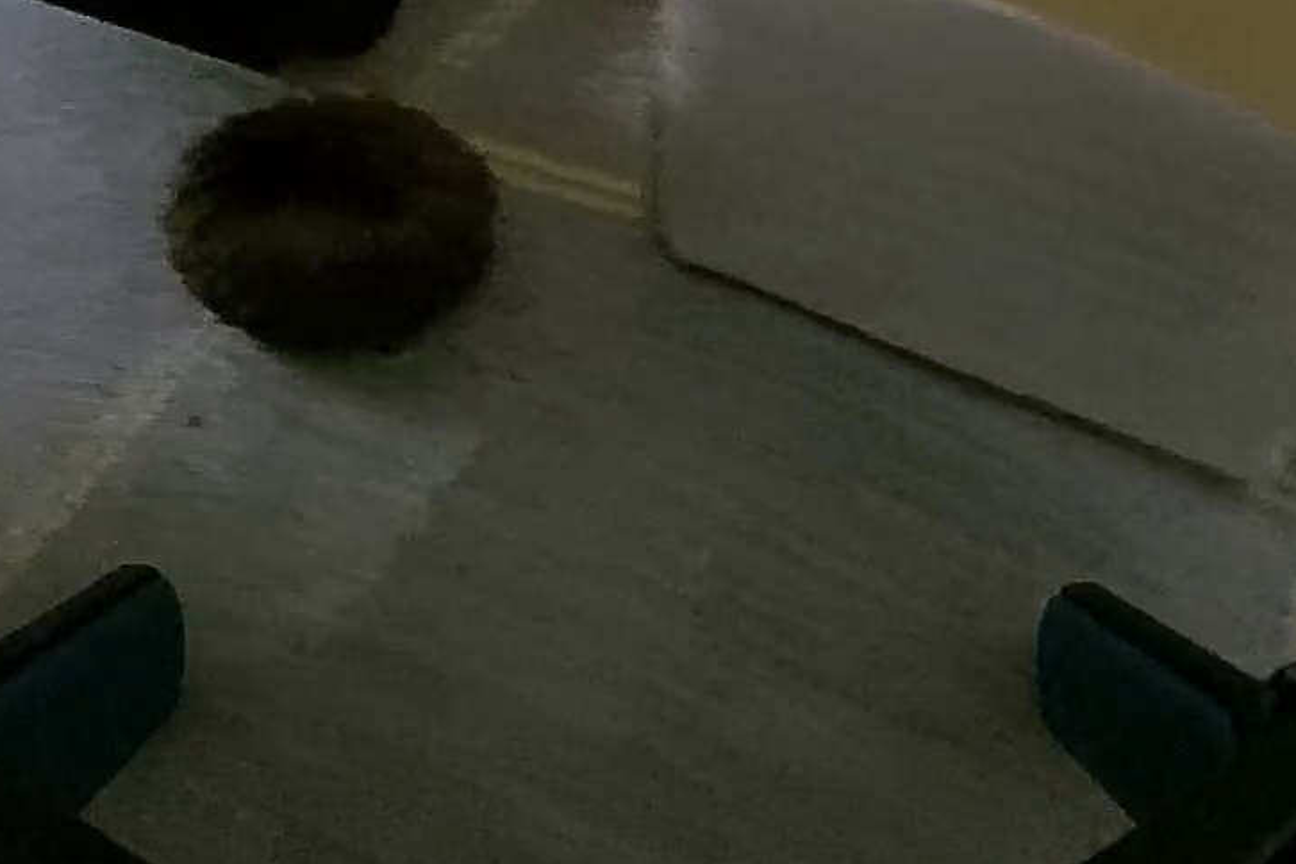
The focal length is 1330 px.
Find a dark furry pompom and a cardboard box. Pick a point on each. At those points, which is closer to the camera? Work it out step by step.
Dark furry pompom: pixel (327, 220), depth ≈ 18.0 cm
Cardboard box: pixel (1052, 75), depth ≈ 13.8 cm
Comparison: 13.8 < 18.0
Answer: cardboard box
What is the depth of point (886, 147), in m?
0.15
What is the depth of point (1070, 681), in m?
0.13
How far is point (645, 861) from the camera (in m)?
0.14
